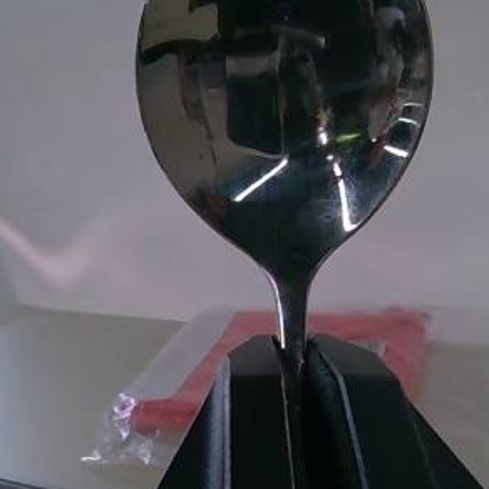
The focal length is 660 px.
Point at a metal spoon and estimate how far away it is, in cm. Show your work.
Pixel: (285, 57)
Edges: (138, 44), (397, 181)
Size in pixels = √((397 − 138)² + (181 − 44)²) = 293 px
Real size ≈ 4.8 cm
Depth = focal length × real size / size in pixels = 660 × 4.8 / 293 = 10.8 cm
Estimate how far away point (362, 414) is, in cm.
7.1
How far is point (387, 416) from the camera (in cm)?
7.1
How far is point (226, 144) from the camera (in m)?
0.107
